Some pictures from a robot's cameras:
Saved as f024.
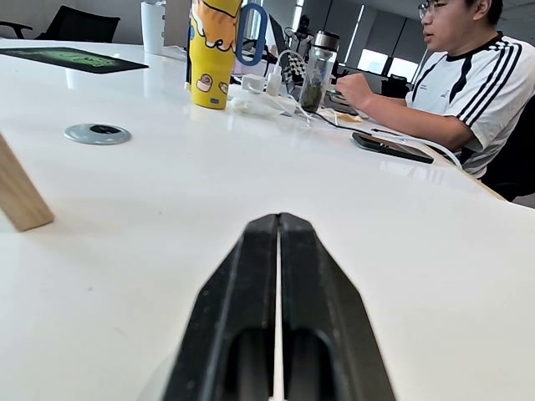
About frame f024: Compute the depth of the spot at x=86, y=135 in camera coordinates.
0.27 m

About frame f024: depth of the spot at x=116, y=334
0.11 m

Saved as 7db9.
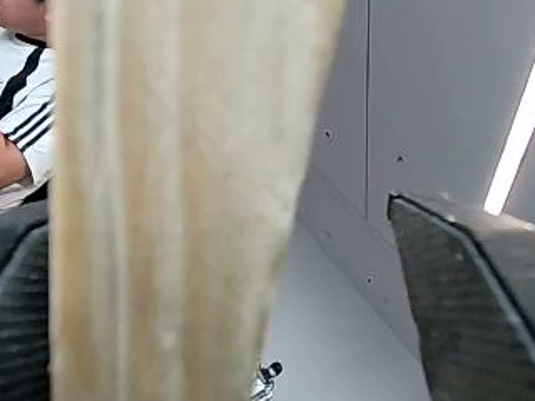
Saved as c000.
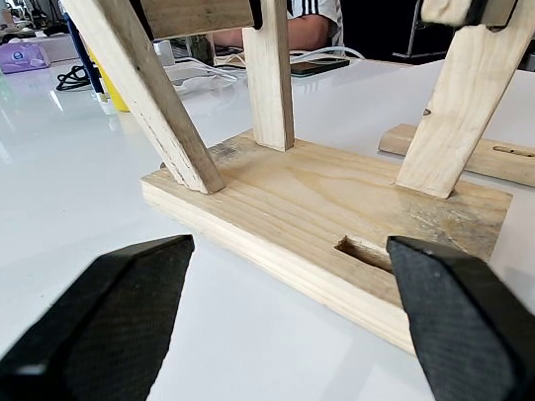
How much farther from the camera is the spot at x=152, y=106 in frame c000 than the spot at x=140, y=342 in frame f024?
0.07 m

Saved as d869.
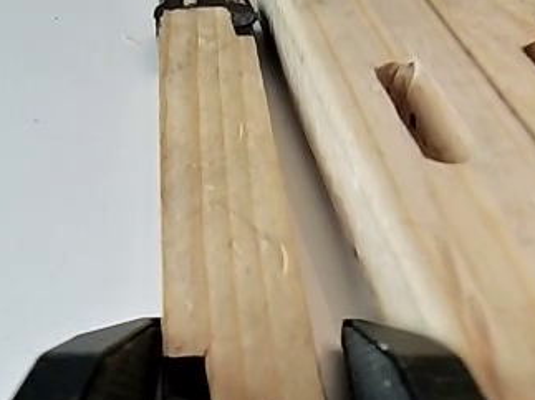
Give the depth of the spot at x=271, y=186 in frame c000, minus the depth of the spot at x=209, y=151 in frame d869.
0.09 m

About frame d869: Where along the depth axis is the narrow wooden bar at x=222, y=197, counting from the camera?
0.11 m

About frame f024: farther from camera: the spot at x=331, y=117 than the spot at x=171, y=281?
Yes

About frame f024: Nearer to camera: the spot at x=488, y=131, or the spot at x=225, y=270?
The spot at x=225, y=270

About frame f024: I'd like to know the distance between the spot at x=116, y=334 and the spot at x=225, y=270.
0.08 m

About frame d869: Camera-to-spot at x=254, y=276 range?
0.10 m

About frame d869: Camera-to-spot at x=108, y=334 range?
0.08 m

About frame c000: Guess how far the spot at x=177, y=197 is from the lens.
0.21 m

